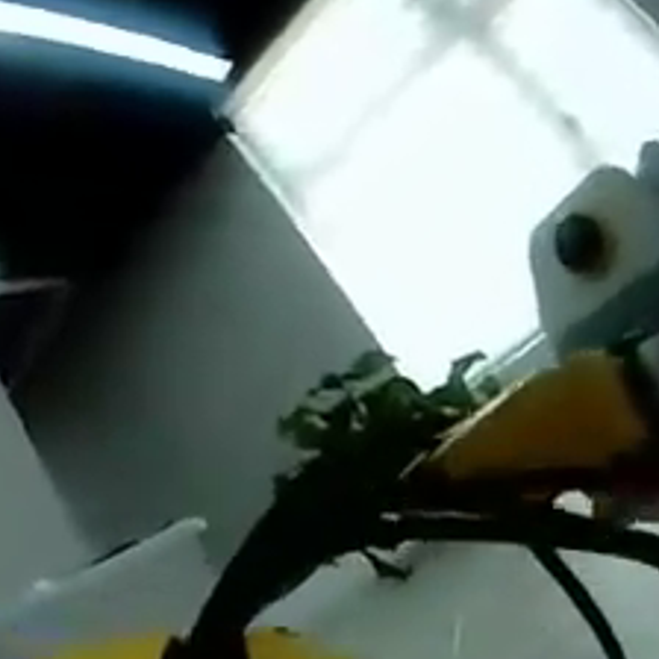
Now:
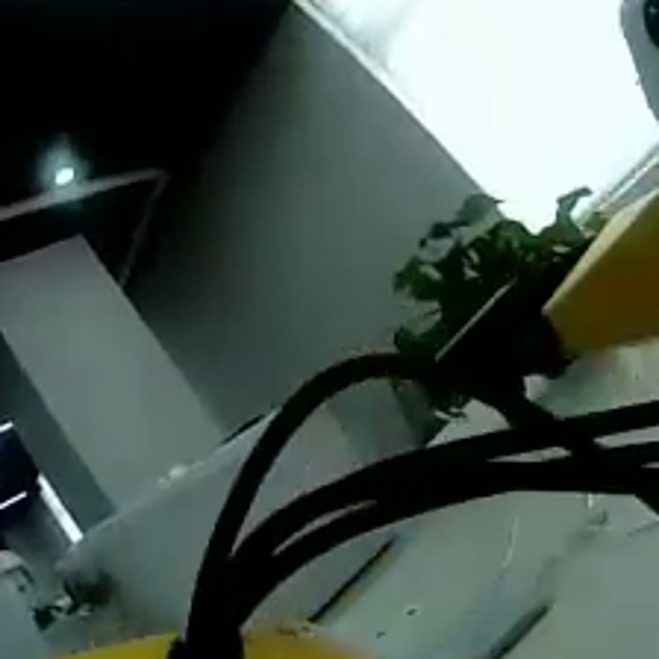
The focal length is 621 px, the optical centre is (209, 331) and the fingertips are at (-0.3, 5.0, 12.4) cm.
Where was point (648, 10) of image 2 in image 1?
[561, 232]
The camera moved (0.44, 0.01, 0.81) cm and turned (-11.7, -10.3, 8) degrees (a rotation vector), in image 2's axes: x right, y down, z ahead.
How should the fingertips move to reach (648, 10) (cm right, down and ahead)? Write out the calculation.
In image 1: (561, 232)
Lens distortion: too large to triangulate
Depth by eye ≈ 14.3 cm
Right of the camera ≈ 14.3 cm
Down from the camera ≈ -10.4 cm
From the fingertips = (right, down, depth) − fingertips = (14.3, -10.4, 14.3) − (-0.3, 5.0, 12.4) = (14.6, -15.4, 1.9) cm
Would the fingertips close on that exact spot? no
